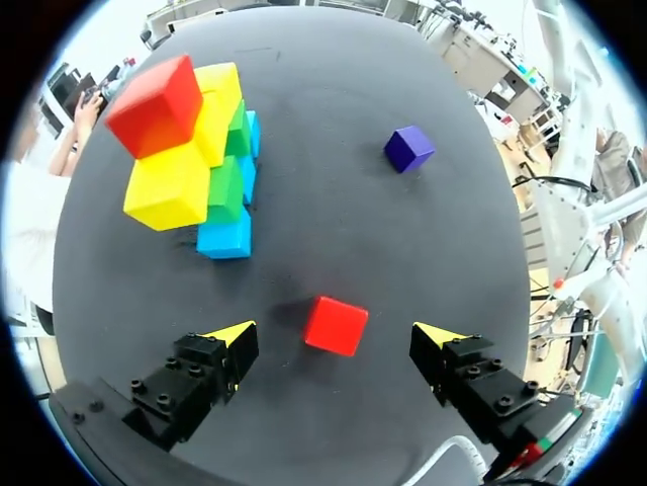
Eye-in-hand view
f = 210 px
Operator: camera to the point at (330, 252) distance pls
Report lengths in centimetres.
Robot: around 15.8 cm
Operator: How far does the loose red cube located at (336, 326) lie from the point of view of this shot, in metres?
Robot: around 0.119 m
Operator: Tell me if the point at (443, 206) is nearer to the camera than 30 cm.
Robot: yes
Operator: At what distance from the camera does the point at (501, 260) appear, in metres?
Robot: around 0.190 m
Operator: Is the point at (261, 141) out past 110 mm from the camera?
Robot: yes
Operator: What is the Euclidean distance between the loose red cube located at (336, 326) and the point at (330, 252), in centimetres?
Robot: around 5.8 cm
